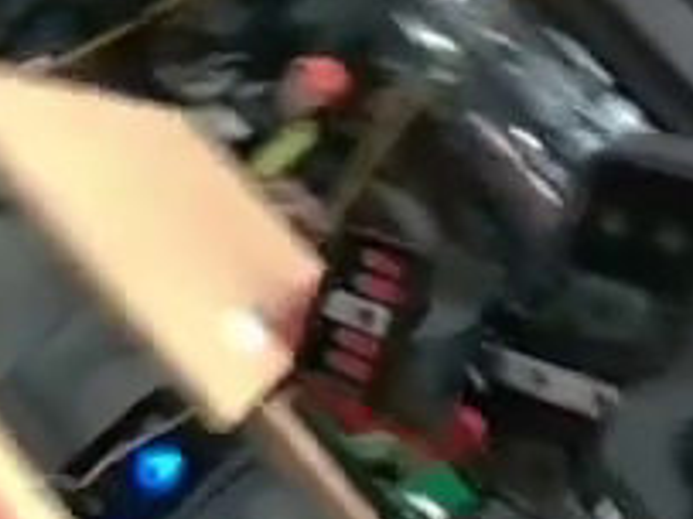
The spot at pixel <288, 73> or the spot at pixel <90, 244>: which one is farther away from the camera?
The spot at pixel <288, 73>.
I want to know how far the spot at pixel <141, 435> is from the camera.
~2.70 m.
Estimate depth: the spot at pixel <414, 384>.
~0.38 m.
dist the spot at pixel <414, 384> to the spot at pixel <206, 100>?
~3.90 m.
i need the depth for the spot at pixel <8, 134>
~1.75 m.
